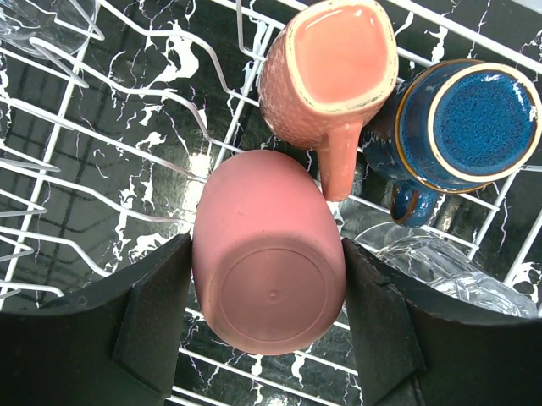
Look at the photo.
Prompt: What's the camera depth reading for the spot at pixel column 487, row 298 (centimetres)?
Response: Approx. 14.3 cm.

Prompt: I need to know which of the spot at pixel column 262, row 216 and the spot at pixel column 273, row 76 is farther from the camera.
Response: The spot at pixel column 273, row 76.

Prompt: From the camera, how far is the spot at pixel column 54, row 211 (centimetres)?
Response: Approx. 24.8 cm.

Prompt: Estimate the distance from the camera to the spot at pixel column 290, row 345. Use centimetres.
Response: Approx. 12.3 cm.

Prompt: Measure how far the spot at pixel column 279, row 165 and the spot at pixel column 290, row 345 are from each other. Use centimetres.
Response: Approx. 7.7 cm.

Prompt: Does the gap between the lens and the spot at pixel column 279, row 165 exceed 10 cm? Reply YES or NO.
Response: YES.

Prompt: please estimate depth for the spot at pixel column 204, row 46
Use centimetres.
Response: Approx. 23.2 cm.

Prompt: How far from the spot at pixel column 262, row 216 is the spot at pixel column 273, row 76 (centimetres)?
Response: Approx. 6.5 cm.

